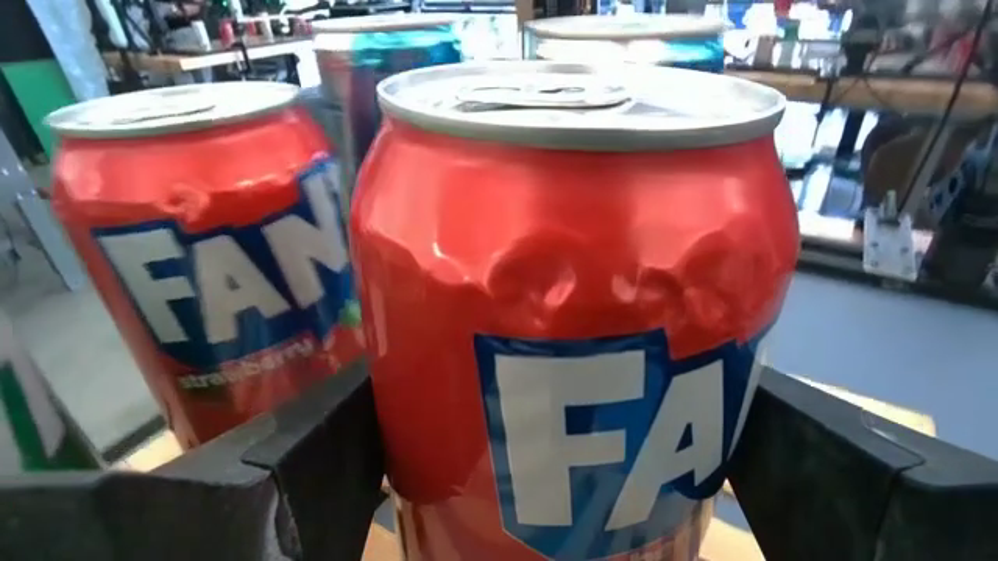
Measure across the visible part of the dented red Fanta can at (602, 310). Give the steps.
Actual span ≈ 6.0 cm
Edge pixels: (362, 310), (780, 310)
Span in pixels = 780 - 362 = 418 px
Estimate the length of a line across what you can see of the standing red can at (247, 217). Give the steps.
Actual span ≈ 6.4 cm
Edge pixels: (98, 292), (337, 173)
Span in pixels = sqrt((337 - 98)^2 + (292 - 173)^2) = 267 px
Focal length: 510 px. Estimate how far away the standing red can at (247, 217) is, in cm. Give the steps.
Distance = focal length * actual span / span in pixels = 510 * 6.4 / 267 = 12.2 cm
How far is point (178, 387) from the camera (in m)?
0.132
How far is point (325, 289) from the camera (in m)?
0.136
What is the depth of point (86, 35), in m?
2.382
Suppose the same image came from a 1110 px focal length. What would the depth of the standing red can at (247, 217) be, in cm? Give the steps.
Distance = focal length * actual span / span in pixels = 1110 * 6.4 / 267 = 26.6 cm
